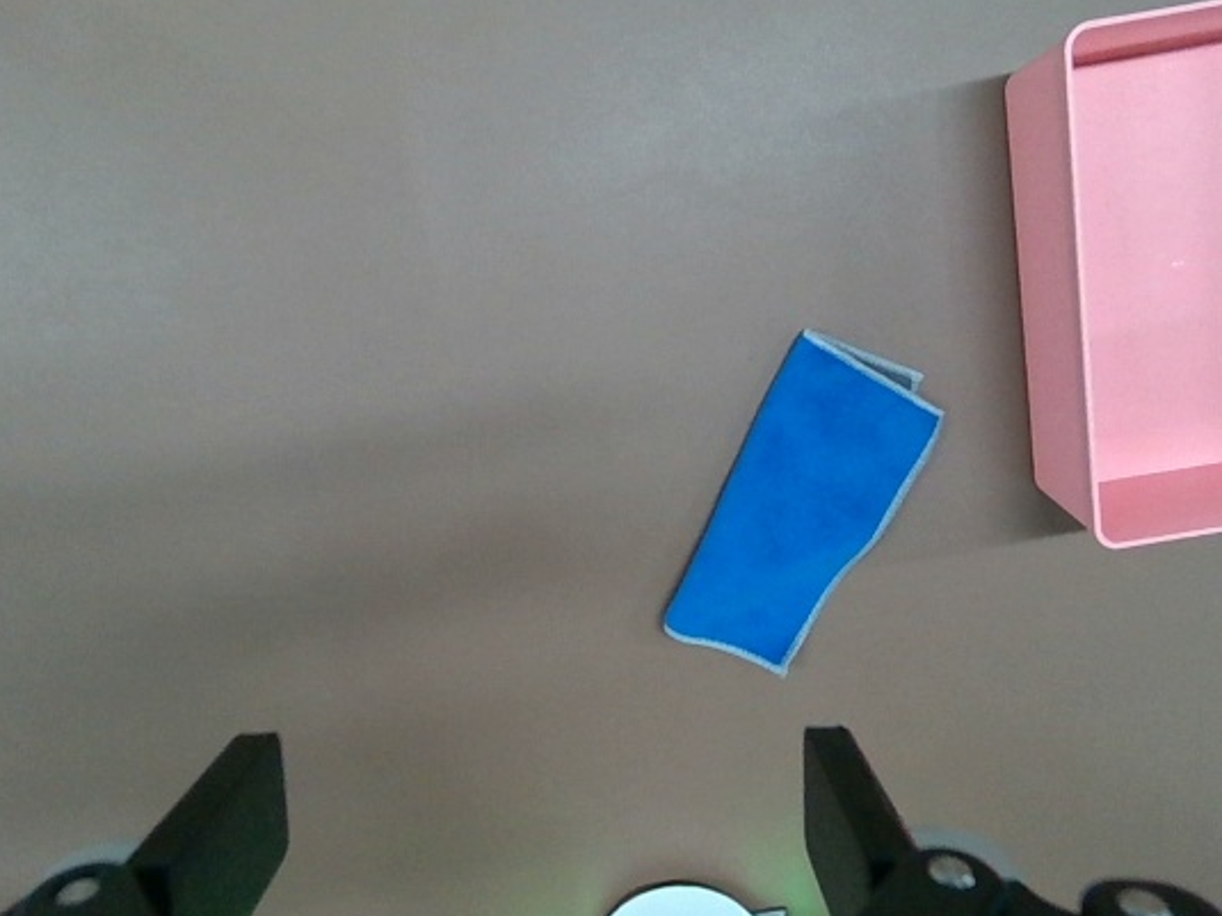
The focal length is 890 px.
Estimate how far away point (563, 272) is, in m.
0.628
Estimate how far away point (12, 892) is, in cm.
73.2
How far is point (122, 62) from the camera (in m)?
0.602
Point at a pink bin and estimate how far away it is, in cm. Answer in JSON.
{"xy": [1172, 131], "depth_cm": 60.4}
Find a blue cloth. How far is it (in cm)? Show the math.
Location: (841, 435)
Endpoints: (734, 651), (880, 359)
Apparent size = √((880 - 734)² + (651 - 359)²) = 326 px
Actual size ≈ 24.5 cm
Distance = focal length · actual size / apparent size = 890 · 24.5 / 326 = 66.9 cm
